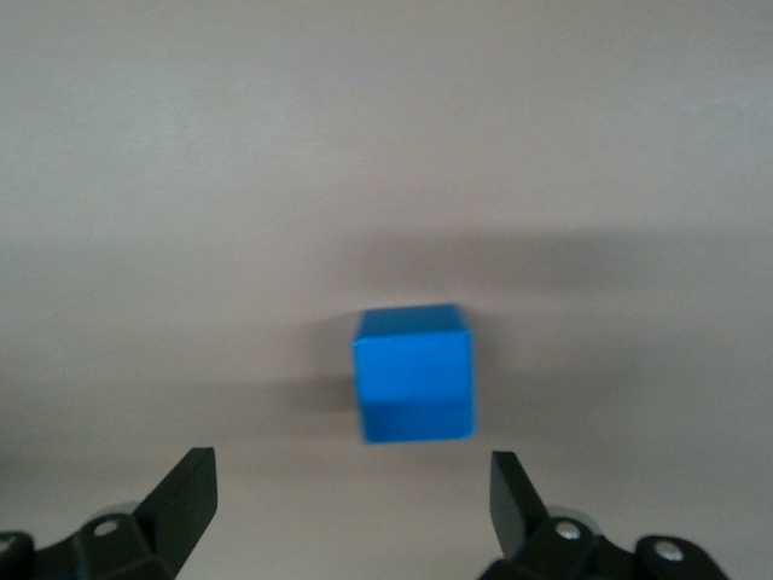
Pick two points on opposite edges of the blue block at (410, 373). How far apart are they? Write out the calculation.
True size ≈ 5.0 cm
Edges: (354, 376), (474, 371)
Apparent size = √((474 − 354)² + (376 − 371)²) = 120 px
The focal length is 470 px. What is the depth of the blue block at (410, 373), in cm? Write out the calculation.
Distance from the camera = focal length × true size / apparent size = 470 × 5.0 / 120 = 19.6 cm
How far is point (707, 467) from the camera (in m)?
0.260
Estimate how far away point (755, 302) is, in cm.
23.8
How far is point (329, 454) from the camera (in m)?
0.260
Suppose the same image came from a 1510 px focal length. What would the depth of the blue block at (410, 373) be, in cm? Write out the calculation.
Distance from the camera = focal length × true size / apparent size = 1510 × 5.0 / 120 = 62.9 cm
